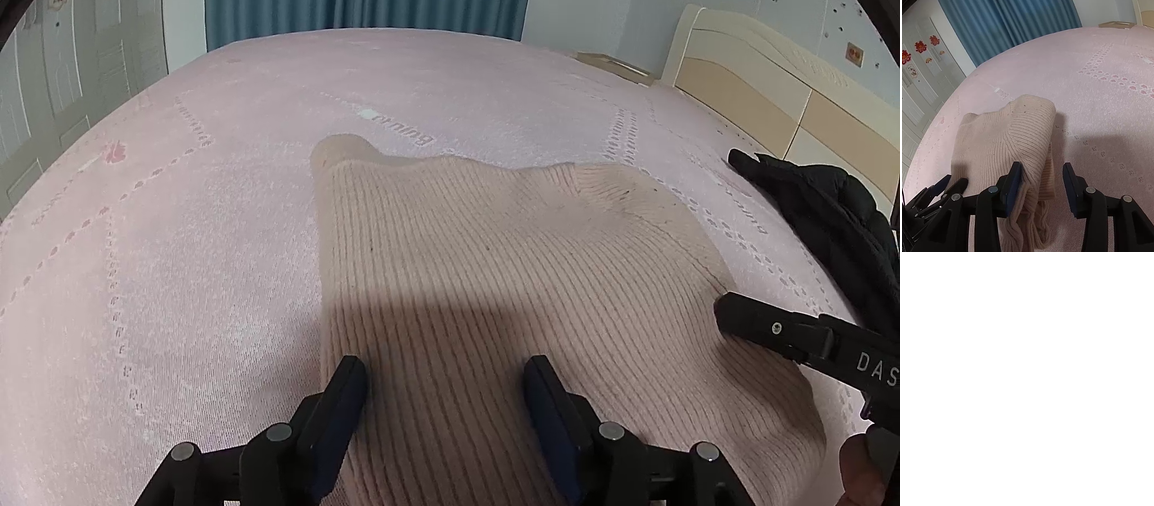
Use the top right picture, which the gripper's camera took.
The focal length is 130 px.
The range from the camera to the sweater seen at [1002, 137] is 14.9 centimeters.
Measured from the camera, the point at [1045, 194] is 12.0 centimeters away.
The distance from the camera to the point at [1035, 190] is 10.4 centimeters.
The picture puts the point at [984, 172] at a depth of 14.0 centimeters.
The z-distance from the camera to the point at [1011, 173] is 9.4 centimeters.
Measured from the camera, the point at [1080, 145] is 15.7 centimeters away.
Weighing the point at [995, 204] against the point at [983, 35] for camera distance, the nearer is the point at [995, 204].
